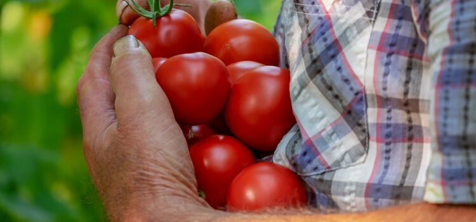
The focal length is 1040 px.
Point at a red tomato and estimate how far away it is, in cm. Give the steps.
Position in the image: (261, 108)
Endpoints: (254, 148), (267, 66)
Size in pixels = sqrt((267 - 254)^2 + (148 - 66)^2) = 83 px
Real size: about 5.7 cm
Distance from the camera = focal length * real size / size in pixels = 1040 * 5.7 / 83 = 71.4 cm
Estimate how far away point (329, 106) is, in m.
0.661
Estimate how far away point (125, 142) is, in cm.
71.0
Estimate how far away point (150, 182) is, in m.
0.694
